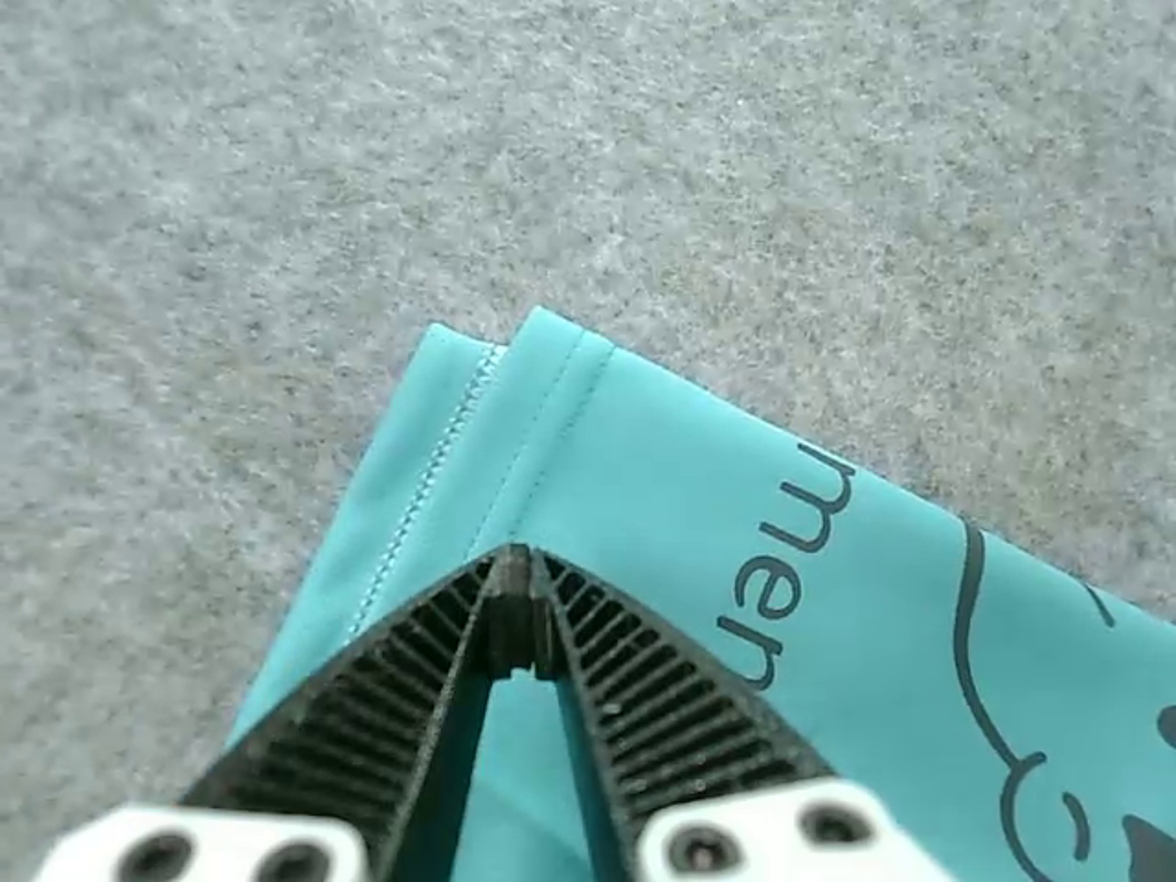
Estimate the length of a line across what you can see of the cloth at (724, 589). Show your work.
Actual span ~ 15.7 cm
Opposite edges: (339, 513), (1159, 675)
Span in the image = sqrt((1159 - 339)**2 + (675 - 513)**2) = 836 px
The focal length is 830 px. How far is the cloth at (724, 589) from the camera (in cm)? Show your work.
Depth = focal length * actual span / span in the image = 830 * 15.7 / 836 = 15.6 cm
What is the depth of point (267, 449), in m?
0.16
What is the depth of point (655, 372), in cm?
16.4
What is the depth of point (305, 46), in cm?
18.5
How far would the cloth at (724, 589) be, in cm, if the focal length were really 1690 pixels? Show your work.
Depth = focal length * actual span / span in the image = 1690 * 15.7 / 836 = 31.7 cm
